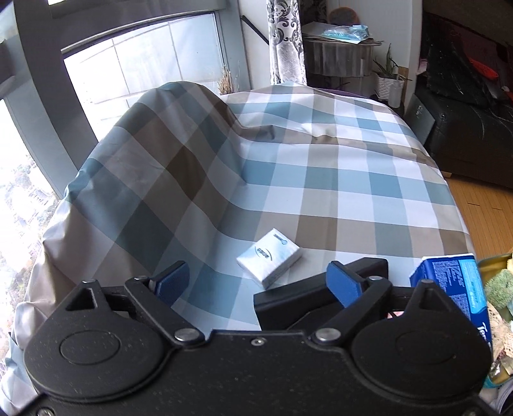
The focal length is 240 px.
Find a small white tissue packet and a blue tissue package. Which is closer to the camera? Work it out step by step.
Small white tissue packet: pixel (266, 260), depth ≈ 30.8 cm
Blue tissue package: pixel (457, 273), depth ≈ 21.4 cm
Depths: 21.4 < 30.8
Closer to the camera: blue tissue package
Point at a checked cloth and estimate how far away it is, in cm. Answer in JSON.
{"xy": [195, 173], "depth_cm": 34.9}
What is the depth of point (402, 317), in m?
0.06
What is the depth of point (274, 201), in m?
0.42
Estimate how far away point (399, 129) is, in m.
0.54
